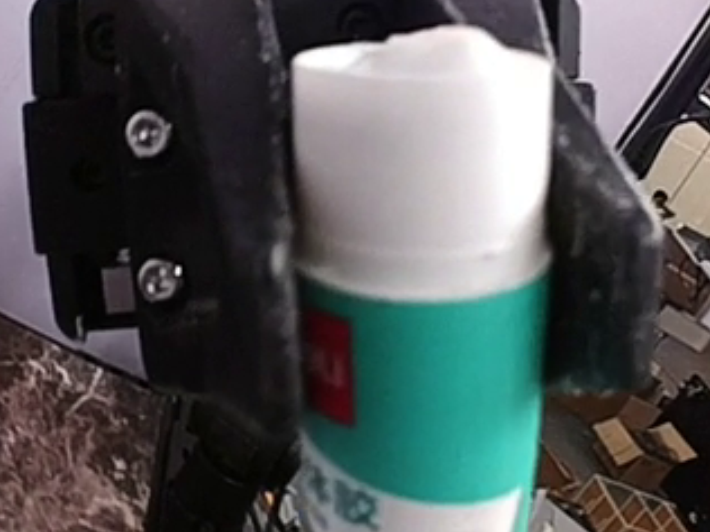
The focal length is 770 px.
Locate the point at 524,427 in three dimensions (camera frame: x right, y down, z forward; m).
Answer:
(0.015, 0.014, 0.065)

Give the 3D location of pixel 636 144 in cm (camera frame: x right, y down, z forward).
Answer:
(28.1, -12.1, 73.1)

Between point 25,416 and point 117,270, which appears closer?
point 117,270

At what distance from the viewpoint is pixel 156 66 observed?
8.8 cm

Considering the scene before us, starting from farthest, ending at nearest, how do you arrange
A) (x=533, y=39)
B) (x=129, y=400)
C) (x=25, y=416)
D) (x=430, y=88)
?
(x=129, y=400) > (x=25, y=416) > (x=533, y=39) > (x=430, y=88)

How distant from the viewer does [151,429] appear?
2.156 ft

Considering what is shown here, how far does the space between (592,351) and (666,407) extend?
394.0 centimetres

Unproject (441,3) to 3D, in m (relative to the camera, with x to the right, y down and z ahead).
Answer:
(0.011, -0.036, 0.100)

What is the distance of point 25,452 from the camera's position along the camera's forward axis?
0.542 meters

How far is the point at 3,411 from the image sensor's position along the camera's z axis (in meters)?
0.564

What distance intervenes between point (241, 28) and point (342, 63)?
2.8 centimetres

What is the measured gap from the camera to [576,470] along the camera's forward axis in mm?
3139

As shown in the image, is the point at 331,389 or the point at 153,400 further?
the point at 153,400

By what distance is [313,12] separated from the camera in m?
0.116

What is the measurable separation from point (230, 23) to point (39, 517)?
1.658 feet

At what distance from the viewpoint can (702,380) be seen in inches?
143.54

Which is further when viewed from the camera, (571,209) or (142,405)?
(142,405)

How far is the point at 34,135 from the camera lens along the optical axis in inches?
4.84

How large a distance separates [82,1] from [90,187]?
0.032 meters

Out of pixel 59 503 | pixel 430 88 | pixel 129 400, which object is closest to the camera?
pixel 430 88

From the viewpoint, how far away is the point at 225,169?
0.196 feet

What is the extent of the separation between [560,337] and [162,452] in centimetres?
62.4

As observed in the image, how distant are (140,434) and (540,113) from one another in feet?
2.104
